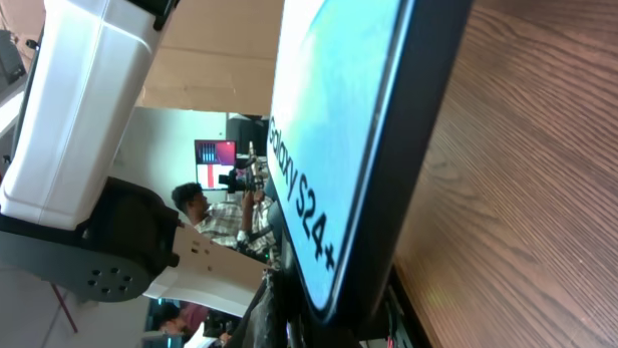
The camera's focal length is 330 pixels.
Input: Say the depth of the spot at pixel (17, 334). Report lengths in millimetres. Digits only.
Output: 3237
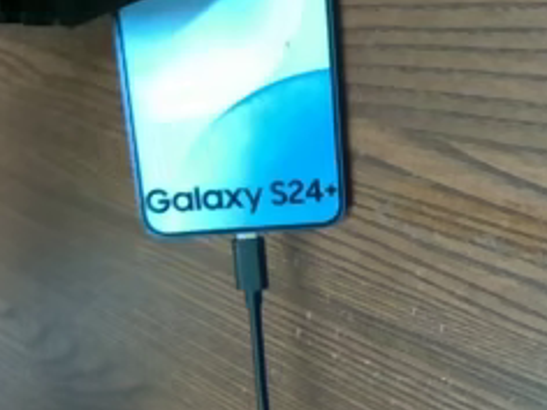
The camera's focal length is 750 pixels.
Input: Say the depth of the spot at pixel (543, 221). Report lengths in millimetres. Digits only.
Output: 229
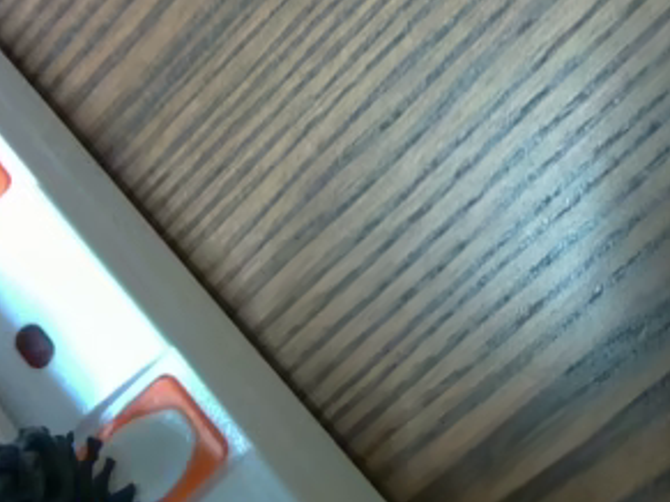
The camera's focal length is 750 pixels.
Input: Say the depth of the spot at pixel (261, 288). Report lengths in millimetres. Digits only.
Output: 131
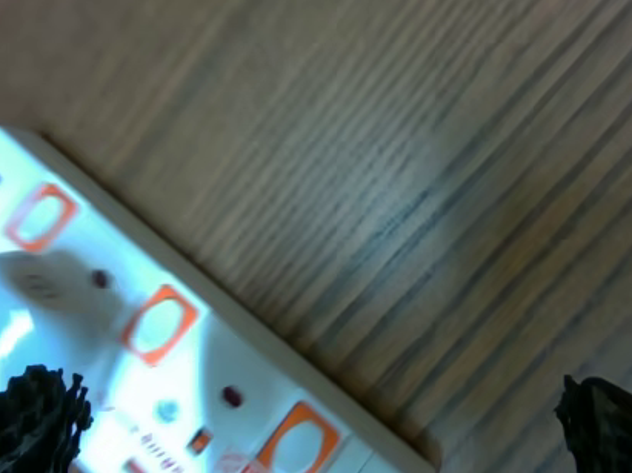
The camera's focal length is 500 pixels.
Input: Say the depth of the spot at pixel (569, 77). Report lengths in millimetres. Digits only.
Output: 140
